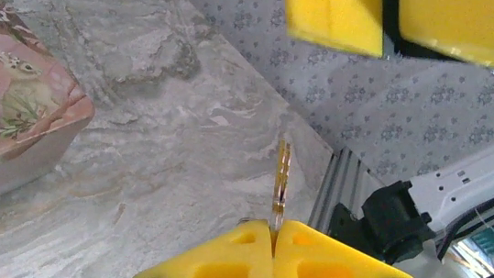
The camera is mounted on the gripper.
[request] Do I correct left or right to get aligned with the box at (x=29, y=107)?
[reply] Left.
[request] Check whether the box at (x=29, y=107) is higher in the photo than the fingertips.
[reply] Yes.
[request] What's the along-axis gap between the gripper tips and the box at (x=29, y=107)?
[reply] 16.1 cm.
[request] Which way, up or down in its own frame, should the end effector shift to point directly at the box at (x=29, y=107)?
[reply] Down.
